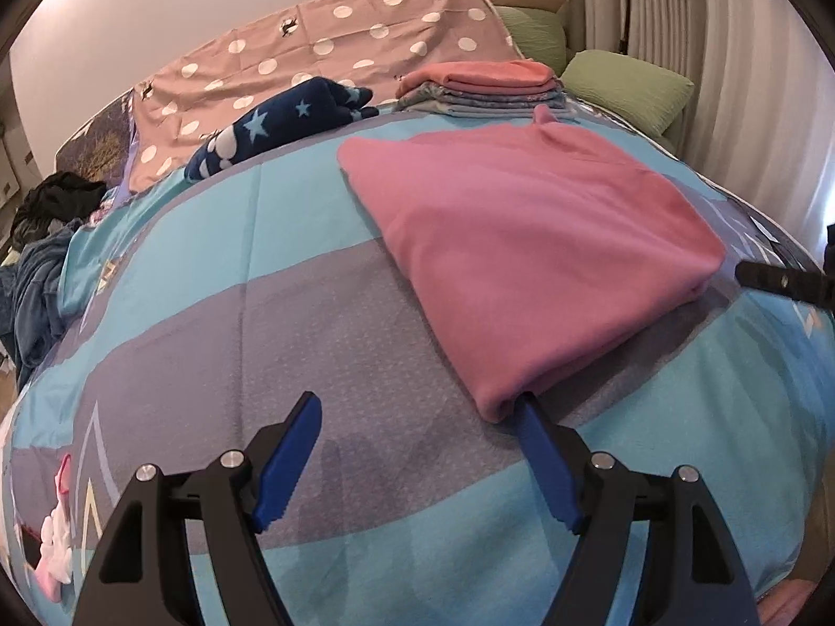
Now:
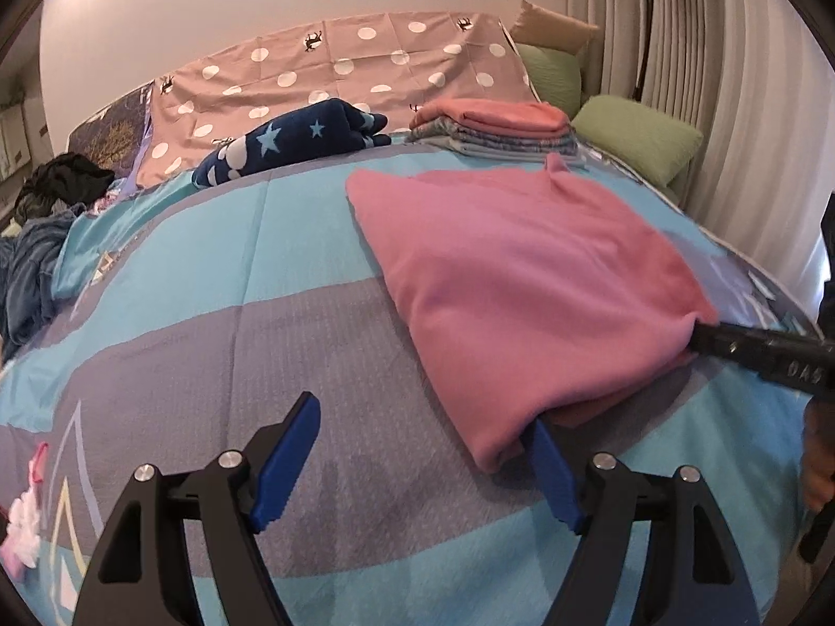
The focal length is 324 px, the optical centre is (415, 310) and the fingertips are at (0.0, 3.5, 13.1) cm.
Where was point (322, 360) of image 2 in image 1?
[329, 323]
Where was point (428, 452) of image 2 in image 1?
[440, 400]
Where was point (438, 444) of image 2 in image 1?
[449, 391]
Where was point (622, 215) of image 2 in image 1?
[617, 158]
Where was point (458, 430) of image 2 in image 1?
[463, 380]
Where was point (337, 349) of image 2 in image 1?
[342, 311]
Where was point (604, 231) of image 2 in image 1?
[600, 176]
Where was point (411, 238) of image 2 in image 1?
[407, 197]
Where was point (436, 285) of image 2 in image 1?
[435, 238]
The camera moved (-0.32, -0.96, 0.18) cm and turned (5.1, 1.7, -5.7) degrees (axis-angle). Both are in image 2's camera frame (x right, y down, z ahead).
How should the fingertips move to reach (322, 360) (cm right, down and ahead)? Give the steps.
Match in image 1: (329, 323)
Lens distortion: too large to triangulate
Depth ≈ 16.4 cm
Right of the camera ≈ -4.9 cm
Down from the camera ≈ 2.7 cm
Offset = (right, down, depth) - fingertips = (-4.9, 2.7, 16.4) - (0.0, 3.5, 13.1) = (-4.9, -0.8, 3.3) cm
Would closing now pinch that exact spot? no
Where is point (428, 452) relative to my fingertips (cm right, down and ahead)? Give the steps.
Match in image 1: (440, 400)
Lens distortion: too large to triangulate
Depth ≈ 12.6 cm
Right of the camera ≈ 0.5 cm
Down from the camera ≈ 5.9 cm
Offset = (right, down, depth) - fingertips = (0.5, 5.9, 12.6) - (0.0, 3.5, 13.1) = (0.5, 2.4, -0.5) cm
Would closing now pinch that exact spot? no
